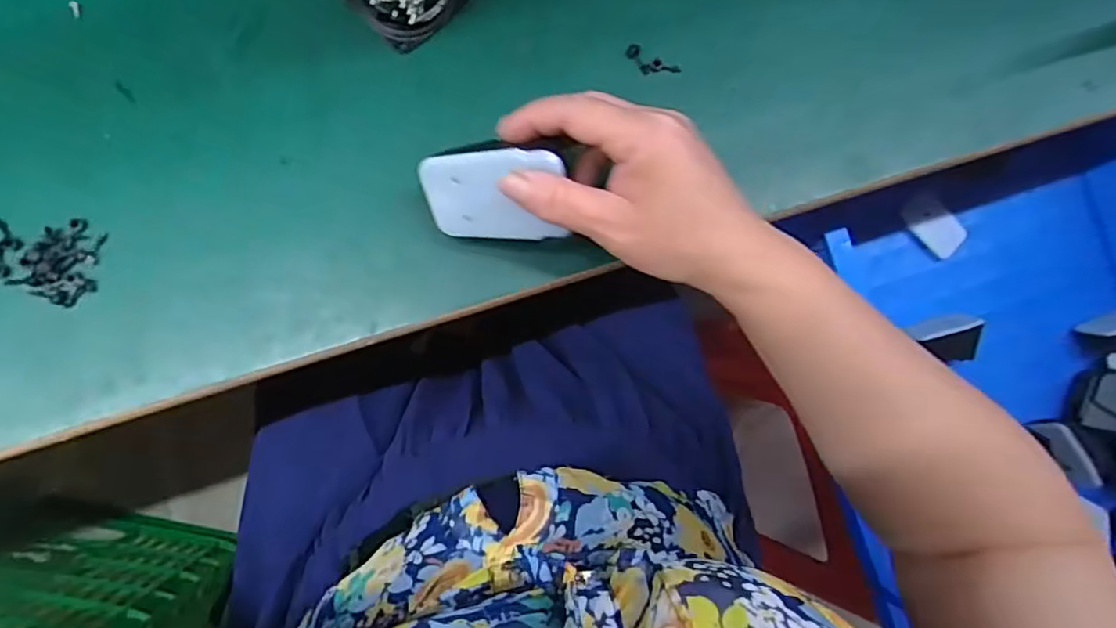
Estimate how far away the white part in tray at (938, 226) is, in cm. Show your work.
Endpoints: (909, 201), (958, 249)
True span ≈ 6.9 cm
Span in pixels = √((958 - 909)² + (249 - 201)²) = 69 px
Focal length ≈ 630 px
Distance from the camera = focal length · true span / span in pixels = 630 · 6.9 / 69 = 63.0 cm
